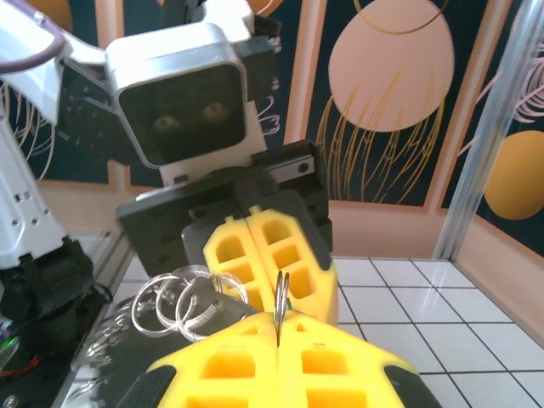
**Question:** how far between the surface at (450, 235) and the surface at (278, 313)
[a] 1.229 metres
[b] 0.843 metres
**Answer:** b

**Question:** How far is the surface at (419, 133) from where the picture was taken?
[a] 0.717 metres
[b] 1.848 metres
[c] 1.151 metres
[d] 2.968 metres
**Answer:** a

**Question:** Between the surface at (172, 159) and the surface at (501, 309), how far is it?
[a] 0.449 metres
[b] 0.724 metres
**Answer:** b

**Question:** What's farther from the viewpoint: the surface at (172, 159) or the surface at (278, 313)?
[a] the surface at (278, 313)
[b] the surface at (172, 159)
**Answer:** b

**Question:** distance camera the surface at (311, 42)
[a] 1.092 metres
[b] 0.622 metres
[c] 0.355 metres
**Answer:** b

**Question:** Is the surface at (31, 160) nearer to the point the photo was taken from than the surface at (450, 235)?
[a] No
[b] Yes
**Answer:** b

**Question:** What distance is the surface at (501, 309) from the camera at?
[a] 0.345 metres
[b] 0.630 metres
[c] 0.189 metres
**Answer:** b

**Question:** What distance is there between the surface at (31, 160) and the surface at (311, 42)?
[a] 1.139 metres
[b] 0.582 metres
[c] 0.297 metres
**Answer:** b

